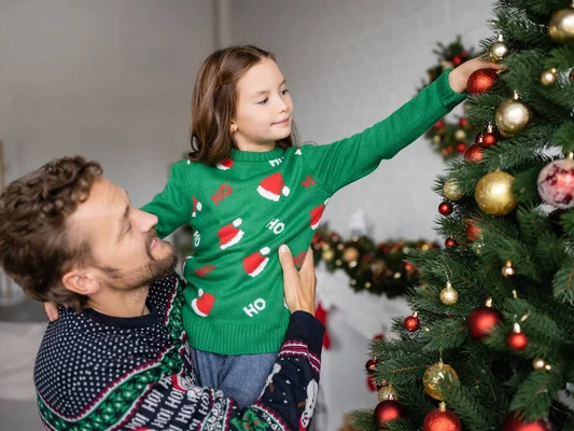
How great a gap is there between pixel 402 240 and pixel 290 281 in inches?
62.1

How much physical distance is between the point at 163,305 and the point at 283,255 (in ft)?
1.03

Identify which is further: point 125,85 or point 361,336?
point 125,85

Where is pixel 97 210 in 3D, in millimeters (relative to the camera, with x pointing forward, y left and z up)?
(1195, 375, 10)

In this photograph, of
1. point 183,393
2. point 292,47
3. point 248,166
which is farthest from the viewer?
point 292,47

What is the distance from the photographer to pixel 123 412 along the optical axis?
3.73 ft

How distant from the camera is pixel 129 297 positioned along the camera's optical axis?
1.30 m

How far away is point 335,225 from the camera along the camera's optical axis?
3897 millimetres

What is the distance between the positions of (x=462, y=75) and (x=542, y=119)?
0.85ft

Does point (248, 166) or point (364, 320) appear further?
point (364, 320)

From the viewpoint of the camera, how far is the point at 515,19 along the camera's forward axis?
38.1 inches

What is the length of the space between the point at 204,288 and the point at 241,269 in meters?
0.11

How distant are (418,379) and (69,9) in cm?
442

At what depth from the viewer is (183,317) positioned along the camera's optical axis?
1.48m

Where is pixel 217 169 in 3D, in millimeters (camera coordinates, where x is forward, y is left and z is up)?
(1477, 172, 112)

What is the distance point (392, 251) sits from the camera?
8.94ft

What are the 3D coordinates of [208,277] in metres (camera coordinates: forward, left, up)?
(1.45, 0.19, -0.15)

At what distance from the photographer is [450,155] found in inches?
103

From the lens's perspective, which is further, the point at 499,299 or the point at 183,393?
the point at 183,393

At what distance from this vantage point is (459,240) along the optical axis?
111 cm

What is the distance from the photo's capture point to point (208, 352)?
142 centimetres

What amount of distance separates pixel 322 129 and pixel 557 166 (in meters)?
3.20

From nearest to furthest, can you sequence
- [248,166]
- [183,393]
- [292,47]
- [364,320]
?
1. [183,393]
2. [248,166]
3. [364,320]
4. [292,47]
